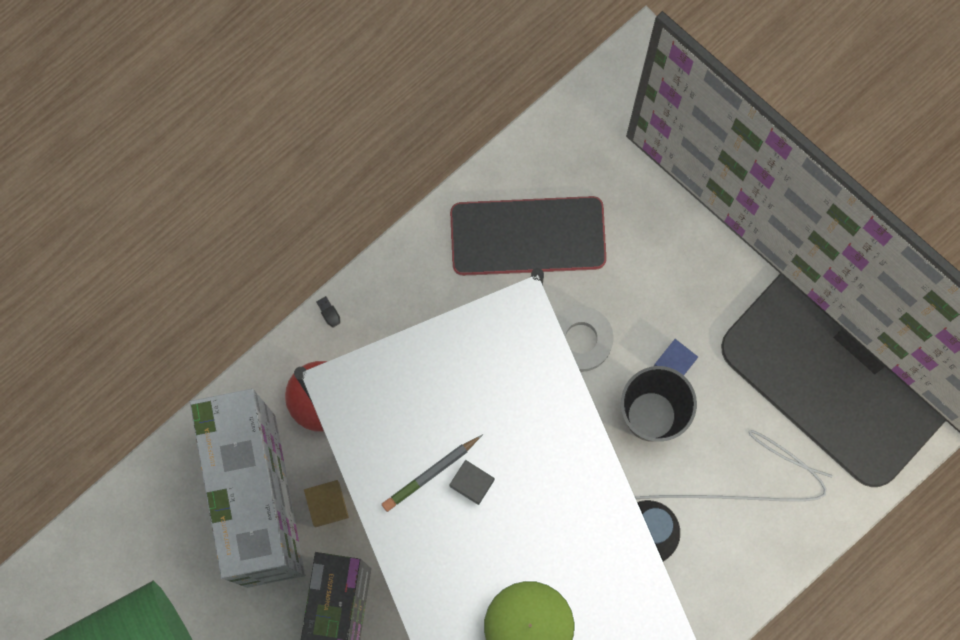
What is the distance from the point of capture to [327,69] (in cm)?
300.9

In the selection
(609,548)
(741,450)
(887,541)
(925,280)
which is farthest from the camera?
(887,541)

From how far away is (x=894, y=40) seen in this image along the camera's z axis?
301.1 centimetres

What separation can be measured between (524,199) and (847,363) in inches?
14.29

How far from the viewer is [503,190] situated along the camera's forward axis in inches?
85.04

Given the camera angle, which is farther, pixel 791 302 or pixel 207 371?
pixel 207 371

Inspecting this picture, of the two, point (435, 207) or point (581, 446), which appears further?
point (435, 207)

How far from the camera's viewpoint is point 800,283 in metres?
2.01

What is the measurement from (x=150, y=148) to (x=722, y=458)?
1.19 m

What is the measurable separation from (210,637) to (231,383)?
25.2 cm

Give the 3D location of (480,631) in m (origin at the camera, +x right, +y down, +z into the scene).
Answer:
(0.000, 0.228, 1.552)

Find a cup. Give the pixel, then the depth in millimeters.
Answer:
[658,404], 2119 millimeters

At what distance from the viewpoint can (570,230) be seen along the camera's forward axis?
2.14 meters

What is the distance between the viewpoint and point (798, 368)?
211.8cm

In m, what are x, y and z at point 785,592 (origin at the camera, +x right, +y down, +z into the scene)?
(0.301, 0.268, 2.091)

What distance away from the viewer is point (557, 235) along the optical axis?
2.14 meters

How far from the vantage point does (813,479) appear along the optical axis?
6.921 feet

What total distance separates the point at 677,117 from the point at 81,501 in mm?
715
